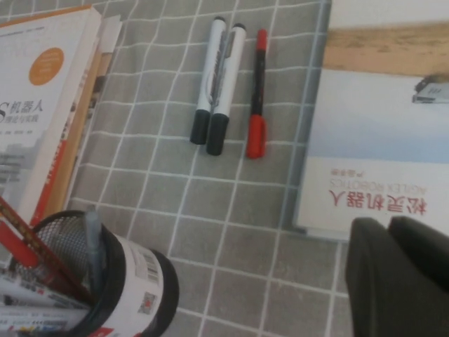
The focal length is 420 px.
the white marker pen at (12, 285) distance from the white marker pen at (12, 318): 25 mm.
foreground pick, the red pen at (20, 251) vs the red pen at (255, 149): The red pen at (20, 251).
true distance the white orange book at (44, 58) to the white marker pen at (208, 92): 209 mm.
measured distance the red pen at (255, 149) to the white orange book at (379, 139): 101 mm.
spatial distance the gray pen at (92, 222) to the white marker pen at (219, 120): 172 mm.
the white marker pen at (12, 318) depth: 272 mm.
